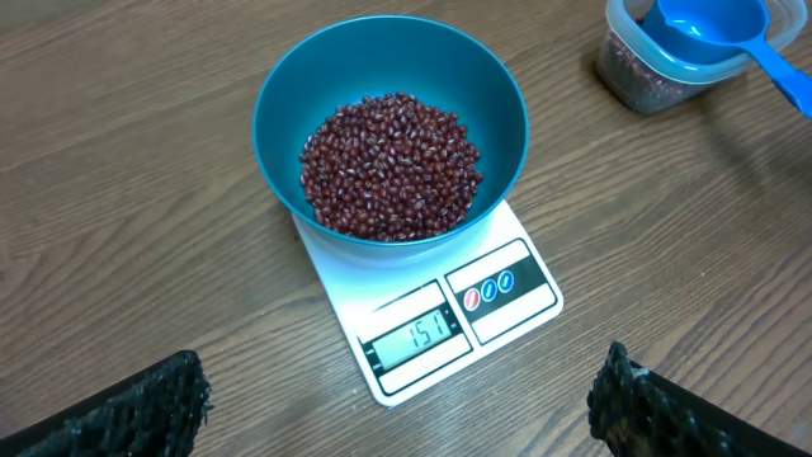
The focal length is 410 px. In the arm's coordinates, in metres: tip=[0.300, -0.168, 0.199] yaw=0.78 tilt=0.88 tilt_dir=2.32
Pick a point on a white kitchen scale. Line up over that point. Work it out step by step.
White kitchen scale: pixel (433, 309)
Going straight down, the gripper lands at: (392, 400)
Offset right in the image ≈ 0.027 m
Offset up in the image ≈ 0.060 m
Image right, in the arm's axes = (cos(yaw), sin(yaw)) = (cos(0.78), sin(0.78)) = (0.711, 0.703)
Image up, in the arm's axes = (-sin(yaw), cos(yaw)) = (-0.703, 0.711)
Move = offset right × image right + offset up × image up = 0.027 × (0.711, 0.703) + 0.060 × (-0.703, 0.711) = (-0.023, 0.062) m
New position = tip + move = (0.300, -0.168) + (-0.023, 0.062) = (0.277, -0.106) m
Length of the move = √((-0.023)² + 0.062²) = 0.066 m
Lined up to begin with (within 0.02 m)? 0.066 ≥ 0.02, so no
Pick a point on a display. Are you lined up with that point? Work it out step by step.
Display: pixel (424, 331)
Going straight down, the gripper lands at: (392, 400)
Offset right in the image ≈ 0.021 m
Offset up in the image ≈ 0.044 m
Image right, in the arm's axes = (cos(yaw), sin(yaw)) = (cos(0.78), sin(0.78)) = (0.711, 0.703)
Image up, in the arm's axes = (-sin(yaw), cos(yaw)) = (-0.703, 0.711)
Move = offset right × image right + offset up × image up = 0.021 × (0.711, 0.703) + 0.044 × (-0.703, 0.711) = (-0.016, 0.046) m
New position = tip + move = (0.300, -0.168) + (-0.016, 0.046) = (0.284, -0.122) m
Length of the move = √((-0.016)² + 0.046²) = 0.049 m
Lined up (within 0.02 m)? 0.049 ≥ 0.02, so no
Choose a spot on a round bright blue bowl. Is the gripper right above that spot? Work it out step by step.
Round bright blue bowl: pixel (373, 56)
Going straight down, the gripper lands at: (392, 400)
Offset right in the image ≈ -0.020 m
Offset up in the image ≈ 0.228 m
Image right, in the arm's axes = (cos(yaw), sin(yaw)) = (cos(0.78), sin(0.78)) = (0.711, 0.703)
Image up, in the arm's axes = (-sin(yaw), cos(yaw)) = (-0.703, 0.711)
Move = offset right × image right + offset up × image up = -0.020 × (0.711, 0.703) + 0.228 × (-0.703, 0.711) = (-0.175, 0.148) m
New position = tip + move = (0.300, -0.168) + (-0.175, 0.148) = (0.125, -0.020) m
Length of the move = √((-0.175)² + 0.148²) = 0.229 m
Lined up (within 0.02 m)? 0.229 ≥ 0.02, so no
